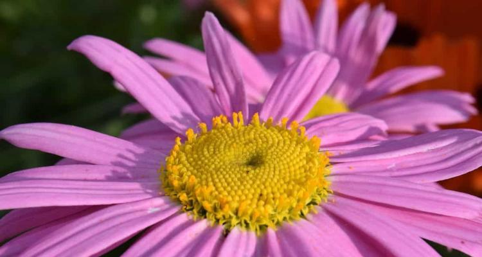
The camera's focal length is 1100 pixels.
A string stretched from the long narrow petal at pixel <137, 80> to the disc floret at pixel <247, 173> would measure 1.9 cm.
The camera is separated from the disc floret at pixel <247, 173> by 12.9 cm.
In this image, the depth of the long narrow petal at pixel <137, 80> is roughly 13.7 cm.
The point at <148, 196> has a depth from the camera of 12.8 cm.
